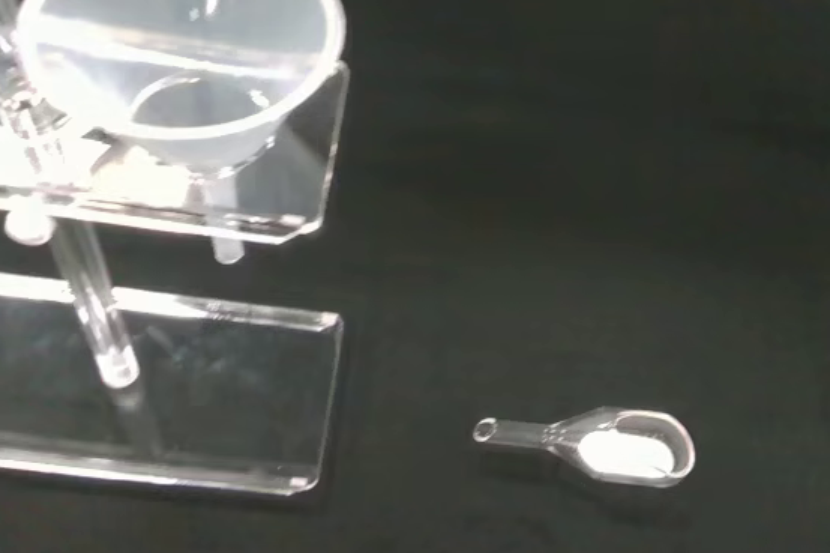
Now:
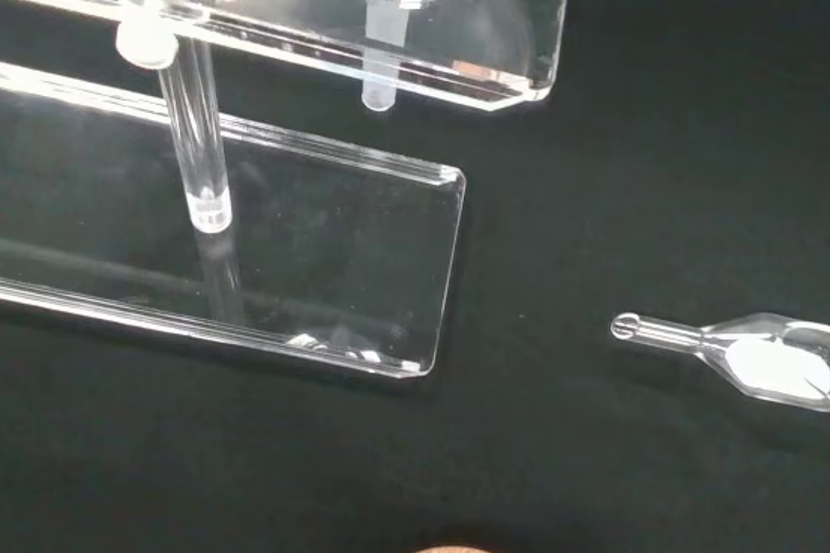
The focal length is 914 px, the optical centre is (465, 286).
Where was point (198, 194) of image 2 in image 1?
[105, 353]
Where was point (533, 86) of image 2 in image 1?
[308, 220]
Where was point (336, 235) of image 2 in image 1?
[232, 378]
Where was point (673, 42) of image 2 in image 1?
[516, 198]
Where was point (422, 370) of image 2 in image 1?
[307, 485]
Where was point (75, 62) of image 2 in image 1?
[7, 260]
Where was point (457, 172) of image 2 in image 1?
[336, 317]
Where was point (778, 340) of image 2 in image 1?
[612, 428]
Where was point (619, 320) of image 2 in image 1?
[479, 426]
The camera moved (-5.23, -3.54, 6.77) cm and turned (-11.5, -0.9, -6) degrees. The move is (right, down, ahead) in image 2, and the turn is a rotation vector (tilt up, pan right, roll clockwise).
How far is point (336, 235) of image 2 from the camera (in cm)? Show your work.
Match in image 1: (232, 378)
Lens distortion: small
With the camera's turn undone = (232, 378) rotated by (11.5, 0.9, 6) degrees = (248, 170)
Disparity in x = 248 - 336 = -88 px
Pixels from centre = 248 - 465 = -217 px
Depth = (focal length * move right - pixels from centre * move ahead) / disparity = (914 * (-5.23) - (-217) * 6.77) / (-88) = (-4780.22 - (-1469.09)) / (-88) = -3311.13 / (-88) = 37.6 cm
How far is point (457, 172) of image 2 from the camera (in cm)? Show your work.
Match in image 1: (336, 317)
Lens distortion: small
With the camera's turn undone = (336, 317) rotated by (11.5, 0.9, 6) degrees = (356, 119)
Disparity in x = 356 - 457 = -101 px
Pixels from centre = 356 - 465 = -109 px
Depth = (focal length * move right - pixels from centre * move ahead) / disparity = (914 * (-5.23) - (-109) * 6.77) / (-101) = (-4780.22 - (-737.93)) / (-101) = -4042.29 / (-101) = 40.0 cm
